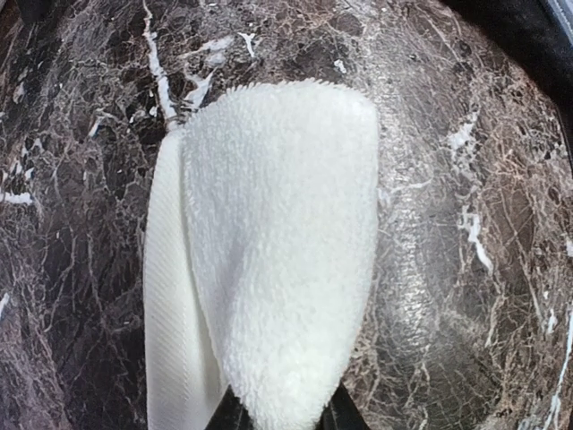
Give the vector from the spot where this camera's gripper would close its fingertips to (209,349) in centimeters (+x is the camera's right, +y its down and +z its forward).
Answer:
(-2.7, -0.7, 0.7)

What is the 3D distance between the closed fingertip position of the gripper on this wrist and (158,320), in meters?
0.050

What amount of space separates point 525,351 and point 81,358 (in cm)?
21.4

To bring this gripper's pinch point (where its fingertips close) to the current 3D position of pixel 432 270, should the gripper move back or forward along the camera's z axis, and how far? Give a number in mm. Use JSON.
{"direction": "forward", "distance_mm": 23}

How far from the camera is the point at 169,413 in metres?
0.097

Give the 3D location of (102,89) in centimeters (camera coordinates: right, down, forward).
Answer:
(-9.1, -6.5, 13.1)

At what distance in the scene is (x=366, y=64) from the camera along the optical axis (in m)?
0.129

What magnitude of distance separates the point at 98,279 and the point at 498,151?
196mm

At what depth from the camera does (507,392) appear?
10.4cm

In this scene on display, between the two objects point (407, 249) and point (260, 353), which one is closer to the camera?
point (260, 353)

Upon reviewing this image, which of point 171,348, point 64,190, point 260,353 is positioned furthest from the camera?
point 64,190

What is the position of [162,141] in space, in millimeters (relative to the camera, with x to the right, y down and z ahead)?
(-47, -30, 116)

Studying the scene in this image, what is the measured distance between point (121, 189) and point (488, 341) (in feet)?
0.587

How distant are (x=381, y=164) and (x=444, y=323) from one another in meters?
0.073

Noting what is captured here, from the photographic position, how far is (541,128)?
0.123 metres

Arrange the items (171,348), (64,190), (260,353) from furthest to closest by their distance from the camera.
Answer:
1. (64,190)
2. (171,348)
3. (260,353)

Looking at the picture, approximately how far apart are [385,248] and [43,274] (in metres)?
0.159

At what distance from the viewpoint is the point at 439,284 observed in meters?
0.114

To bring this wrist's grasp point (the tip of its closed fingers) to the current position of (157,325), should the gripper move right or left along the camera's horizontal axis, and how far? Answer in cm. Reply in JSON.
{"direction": "left", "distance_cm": 4.7}

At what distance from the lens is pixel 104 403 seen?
0.109m

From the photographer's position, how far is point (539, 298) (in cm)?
11.0

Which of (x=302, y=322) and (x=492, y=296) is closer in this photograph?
(x=302, y=322)

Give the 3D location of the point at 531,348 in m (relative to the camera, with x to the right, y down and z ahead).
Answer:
(0.126, 0.066, 0.107)

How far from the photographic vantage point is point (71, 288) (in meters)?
0.118

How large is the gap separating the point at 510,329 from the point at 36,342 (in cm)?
23.4

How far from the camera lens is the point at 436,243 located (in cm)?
11.6

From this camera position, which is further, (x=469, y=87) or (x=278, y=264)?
(x=469, y=87)
